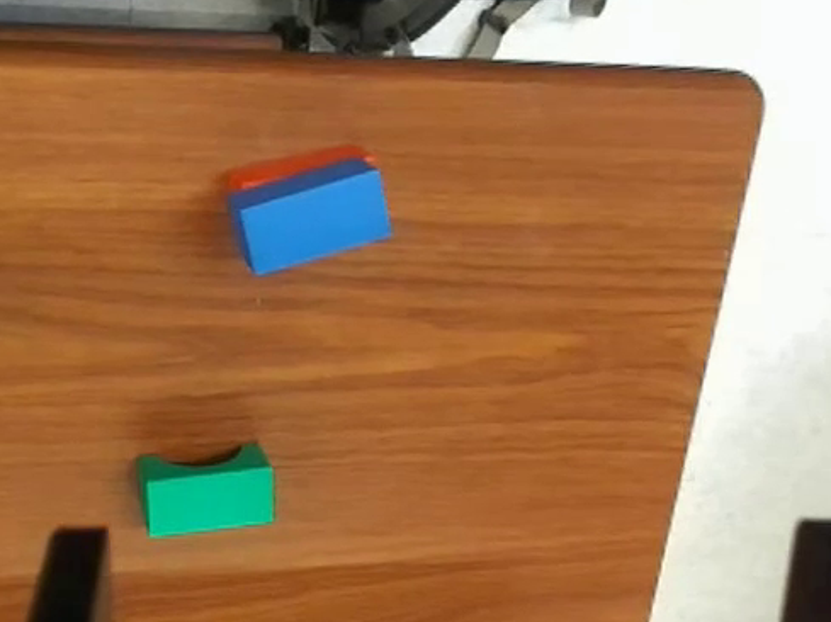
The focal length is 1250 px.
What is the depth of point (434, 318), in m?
0.60
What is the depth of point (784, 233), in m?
1.48
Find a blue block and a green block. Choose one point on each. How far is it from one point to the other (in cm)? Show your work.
Blue block: at (315, 220), depth ≈ 54.6 cm
Green block: at (209, 495), depth ≈ 59.3 cm
Gap across the image ≈ 13.2 cm
Depth gap = 59.3 − 54.6 = 4.7 cm
Distance = √(gap across the image² + depth gap²) = √(13.2² + 4.7²) = 14.0 cm
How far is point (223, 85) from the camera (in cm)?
53.7
